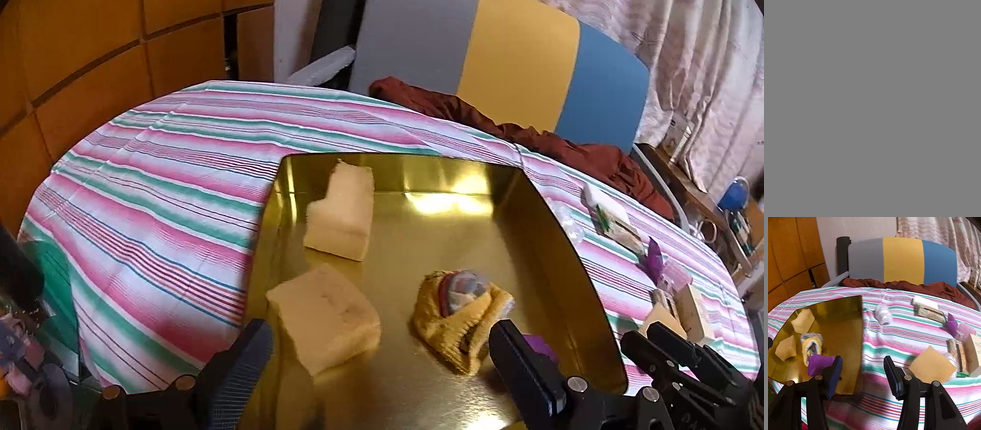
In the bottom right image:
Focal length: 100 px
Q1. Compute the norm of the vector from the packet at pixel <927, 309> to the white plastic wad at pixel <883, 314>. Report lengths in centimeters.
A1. Around 15.2 centimeters, point to point.

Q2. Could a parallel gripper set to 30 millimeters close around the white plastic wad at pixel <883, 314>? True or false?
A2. false

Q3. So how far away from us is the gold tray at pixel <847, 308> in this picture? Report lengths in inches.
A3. Roughly 13.2 inches.

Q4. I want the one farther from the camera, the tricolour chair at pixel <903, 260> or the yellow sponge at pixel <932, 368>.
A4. The tricolour chair is further.

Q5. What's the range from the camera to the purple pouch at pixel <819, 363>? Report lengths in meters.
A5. Around 0.166 meters.

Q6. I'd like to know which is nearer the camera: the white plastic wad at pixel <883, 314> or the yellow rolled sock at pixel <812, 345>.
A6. The yellow rolled sock is nearer the lens.

